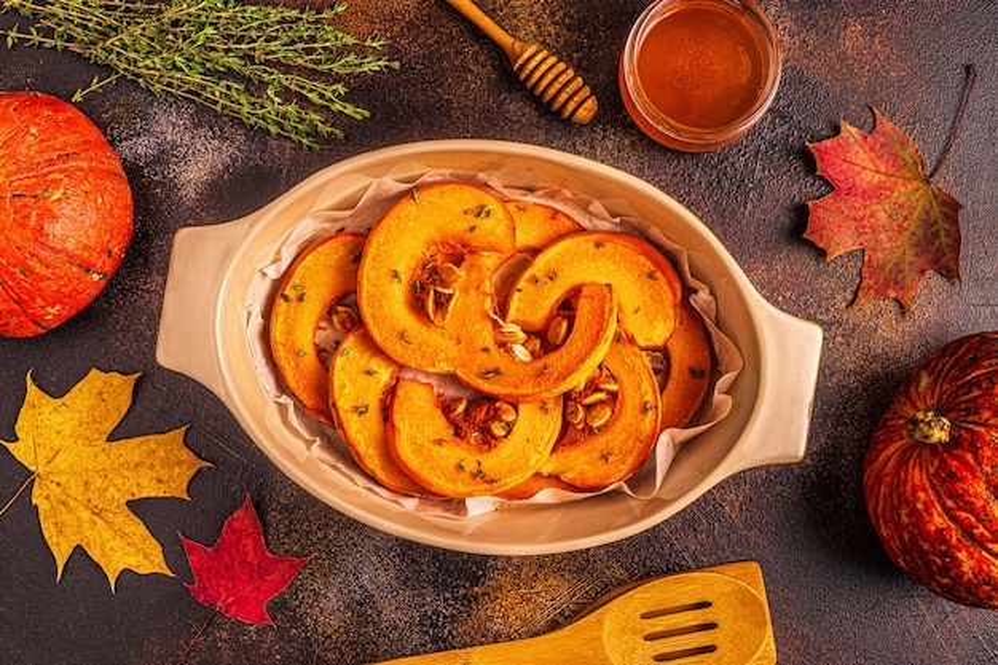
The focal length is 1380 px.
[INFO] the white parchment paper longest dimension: 9.9 inches
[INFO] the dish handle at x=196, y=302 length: 2.8 inches
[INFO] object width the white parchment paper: 7.0 inches
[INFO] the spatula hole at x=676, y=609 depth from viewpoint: 28.7 inches
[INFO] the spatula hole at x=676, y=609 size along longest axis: 1.5 inches
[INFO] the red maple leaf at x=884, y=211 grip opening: 2.8 inches
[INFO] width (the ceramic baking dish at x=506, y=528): 7.7 inches
